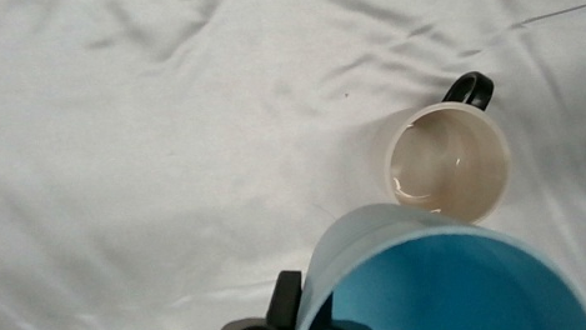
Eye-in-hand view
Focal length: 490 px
What width must the gripper clear to close on the black handle seen at (474, 88)? In centimetres, please. Tell me briefly.

My estimate is 2.7 cm.

What's the depth to the cup seen at (440, 153)? In centimetres, please. Tell me briefly.

The camera is 42.8 cm from the cup seen at (440, 153).

